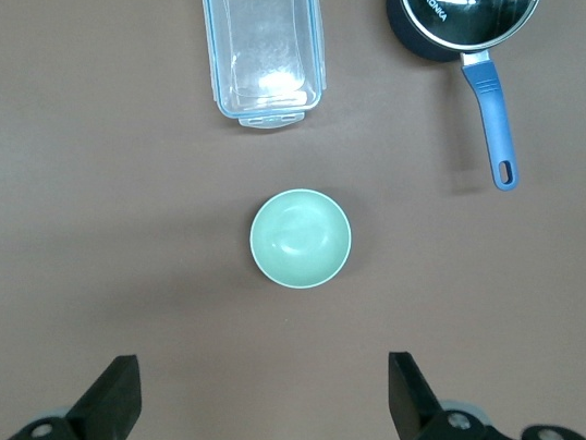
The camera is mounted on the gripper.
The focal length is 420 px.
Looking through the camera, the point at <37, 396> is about 25.2 inches away.
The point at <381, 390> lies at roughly 25.5 inches from the camera.
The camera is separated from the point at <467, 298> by 24.7 inches.
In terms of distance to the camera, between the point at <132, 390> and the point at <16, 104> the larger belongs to the point at <16, 104>.
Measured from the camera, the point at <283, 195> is 22.4 inches away.
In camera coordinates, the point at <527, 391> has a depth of 25.6 inches.
